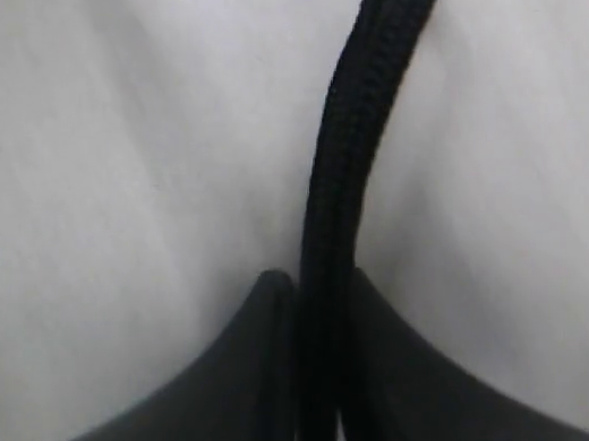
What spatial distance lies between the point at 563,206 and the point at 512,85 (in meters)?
0.029

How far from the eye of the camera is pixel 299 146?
123 millimetres

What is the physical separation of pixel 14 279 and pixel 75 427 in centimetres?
3.6

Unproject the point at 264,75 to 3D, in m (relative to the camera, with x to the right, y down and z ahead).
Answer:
(-0.007, -0.032, 0.122)

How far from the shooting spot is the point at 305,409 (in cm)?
11.0

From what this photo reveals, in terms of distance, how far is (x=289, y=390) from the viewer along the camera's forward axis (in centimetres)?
9.8

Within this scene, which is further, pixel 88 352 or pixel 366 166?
pixel 88 352

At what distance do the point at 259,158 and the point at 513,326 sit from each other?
6.6 centimetres

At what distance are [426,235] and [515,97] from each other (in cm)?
3.6

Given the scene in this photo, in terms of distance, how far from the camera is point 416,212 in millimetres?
122

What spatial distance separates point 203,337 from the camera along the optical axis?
0.126 meters

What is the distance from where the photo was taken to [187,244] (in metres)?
0.126

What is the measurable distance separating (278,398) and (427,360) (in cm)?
2.1

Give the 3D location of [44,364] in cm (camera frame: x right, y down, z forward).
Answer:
(-5.6, 3.2, 12.9)

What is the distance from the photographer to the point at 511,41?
0.389 feet

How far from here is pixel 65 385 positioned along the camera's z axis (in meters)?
0.129

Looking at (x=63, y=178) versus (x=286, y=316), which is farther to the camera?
(x=63, y=178)

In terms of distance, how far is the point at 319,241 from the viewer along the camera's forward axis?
0.334 feet

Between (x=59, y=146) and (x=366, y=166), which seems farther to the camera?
(x=59, y=146)

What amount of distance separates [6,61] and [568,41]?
124mm

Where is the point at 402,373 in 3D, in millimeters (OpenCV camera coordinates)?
(14, 20, 75)
